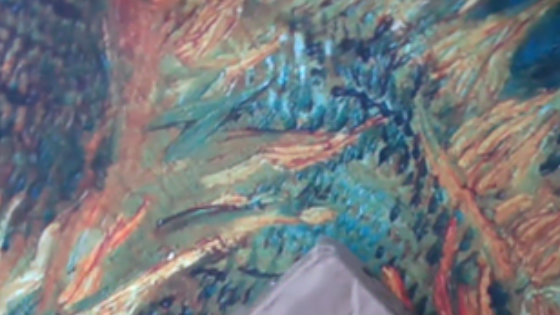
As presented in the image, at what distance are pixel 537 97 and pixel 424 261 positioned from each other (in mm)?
94

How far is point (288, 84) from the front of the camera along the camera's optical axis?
1.291 ft

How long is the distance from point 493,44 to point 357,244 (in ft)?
0.38

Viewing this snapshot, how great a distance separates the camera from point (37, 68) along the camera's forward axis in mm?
402

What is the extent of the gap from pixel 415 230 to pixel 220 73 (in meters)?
0.12

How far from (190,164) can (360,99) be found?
0.09 metres

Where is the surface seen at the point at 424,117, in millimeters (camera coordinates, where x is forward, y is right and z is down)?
(388, 69, -19)

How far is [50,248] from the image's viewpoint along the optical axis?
399 millimetres

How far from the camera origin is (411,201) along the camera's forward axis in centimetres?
38.7

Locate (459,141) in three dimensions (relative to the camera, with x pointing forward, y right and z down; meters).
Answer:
(0.386, 0.085, -0.008)

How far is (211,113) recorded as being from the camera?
0.40 metres

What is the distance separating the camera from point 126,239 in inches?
15.62

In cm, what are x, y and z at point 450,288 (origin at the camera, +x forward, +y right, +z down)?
(38.4, 8.1, 6.2)

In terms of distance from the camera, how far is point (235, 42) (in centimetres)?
39.5

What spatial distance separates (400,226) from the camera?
1.270ft

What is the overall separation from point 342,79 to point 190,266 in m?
0.12

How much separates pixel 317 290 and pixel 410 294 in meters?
0.15

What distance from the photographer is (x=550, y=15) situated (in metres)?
0.39
